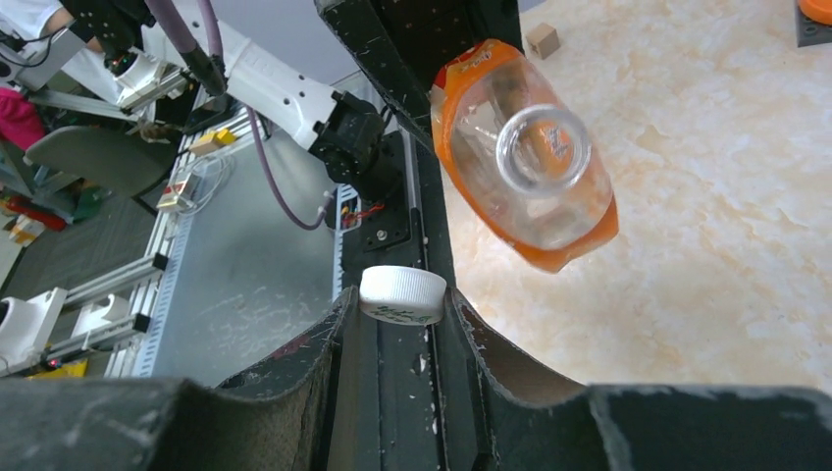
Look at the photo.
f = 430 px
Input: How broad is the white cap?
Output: 27 mm.
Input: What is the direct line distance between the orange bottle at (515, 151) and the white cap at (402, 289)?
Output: 63 mm.
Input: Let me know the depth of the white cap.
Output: 132 mm.
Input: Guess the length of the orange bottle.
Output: 109 mm.
